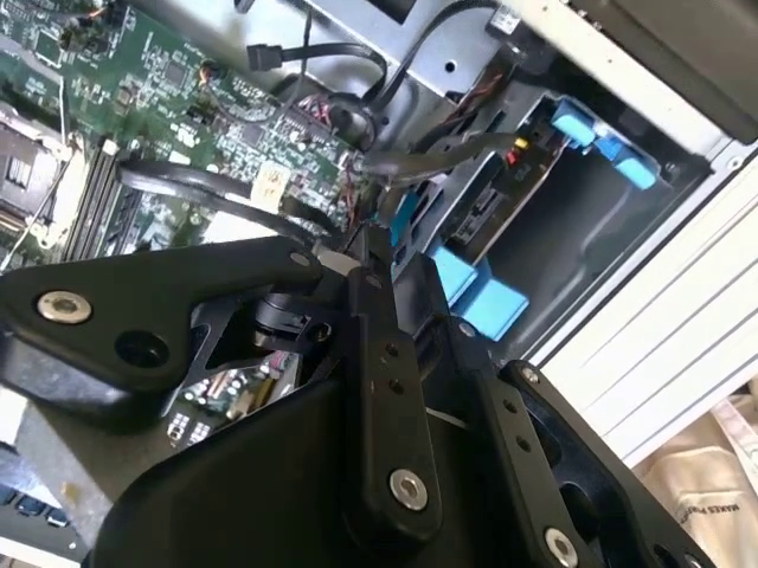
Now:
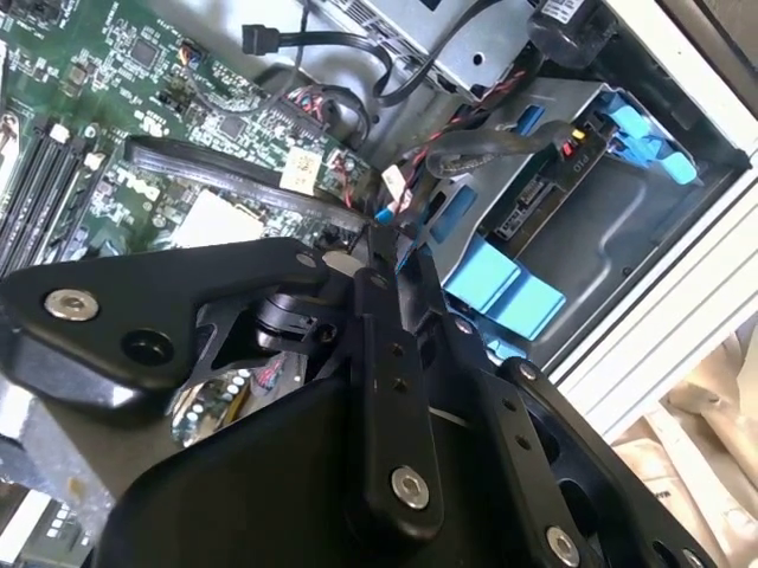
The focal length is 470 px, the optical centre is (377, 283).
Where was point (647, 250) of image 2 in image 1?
[615, 255]
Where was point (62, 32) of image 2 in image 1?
[110, 61]
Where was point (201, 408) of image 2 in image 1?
[239, 384]
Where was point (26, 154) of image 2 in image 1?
[89, 165]
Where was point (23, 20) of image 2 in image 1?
[81, 54]
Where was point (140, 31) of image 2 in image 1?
[171, 55]
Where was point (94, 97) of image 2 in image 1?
[138, 114]
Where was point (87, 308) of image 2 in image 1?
on the gripper
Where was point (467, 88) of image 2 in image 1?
[441, 94]
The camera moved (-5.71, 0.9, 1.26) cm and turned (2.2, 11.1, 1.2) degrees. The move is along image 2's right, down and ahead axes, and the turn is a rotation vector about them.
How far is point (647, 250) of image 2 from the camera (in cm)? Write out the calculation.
Same point in image 1: (615, 255)
Lens distortion: small
With the camera's turn undone = (615, 255) rotated by (-2.2, -11.1, -1.2) degrees = (509, 271)
Disparity in x = 509 - 647 = -138 px
Pixels from centre = 509 - 377 = 132 px
Depth = (focal length * move right - pixels from centre * move ahead) / disparity = (470 * (-5.71) - 132 * 1.26) / (-138) = (-2683.7 - 166.32) / (-138) = -2850.02 / (-138) = 20.7 cm
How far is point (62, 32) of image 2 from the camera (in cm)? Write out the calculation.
Same point in image 1: (110, 61)
Lens distortion: small
With the camera's turn undone = (110, 61) rotated by (-2.2, -11.1, -1.2) degrees = (-26, 60)
Disparity in x = -26 - 62 = -88 px
Pixels from centre = -26 - 377 = -403 px
Depth = (focal length * move right - pixels from centre * move ahead) / disparity = (470 * (-5.71) - (-403) * 1.26) / (-88) = (-2683.7 - (-507.78)) / (-88) = -2175.92 / (-88) = 24.7 cm
